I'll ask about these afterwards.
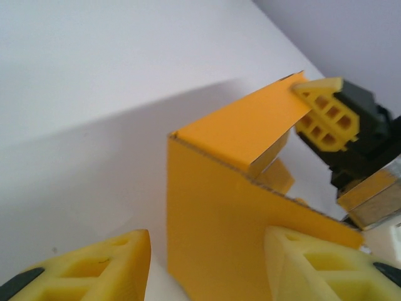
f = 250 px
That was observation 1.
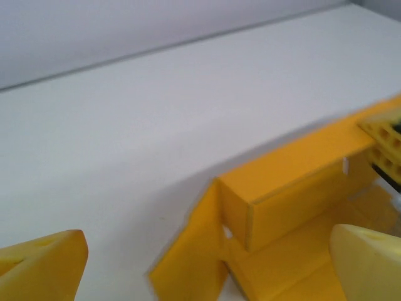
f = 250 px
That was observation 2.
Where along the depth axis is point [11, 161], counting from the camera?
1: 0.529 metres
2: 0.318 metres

2

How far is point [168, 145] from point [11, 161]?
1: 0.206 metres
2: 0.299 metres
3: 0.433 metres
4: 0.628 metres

1

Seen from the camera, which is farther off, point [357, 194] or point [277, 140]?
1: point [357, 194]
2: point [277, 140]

2

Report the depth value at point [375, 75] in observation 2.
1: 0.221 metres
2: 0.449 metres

2

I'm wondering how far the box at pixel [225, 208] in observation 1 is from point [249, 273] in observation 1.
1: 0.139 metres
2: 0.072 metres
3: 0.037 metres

3

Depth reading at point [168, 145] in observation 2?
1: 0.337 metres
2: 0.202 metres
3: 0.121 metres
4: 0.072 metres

1

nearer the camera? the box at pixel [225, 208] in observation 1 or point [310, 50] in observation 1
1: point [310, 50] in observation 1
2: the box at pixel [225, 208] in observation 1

2

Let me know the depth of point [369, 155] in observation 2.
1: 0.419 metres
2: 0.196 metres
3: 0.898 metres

2

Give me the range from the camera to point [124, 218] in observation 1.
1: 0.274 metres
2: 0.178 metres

2

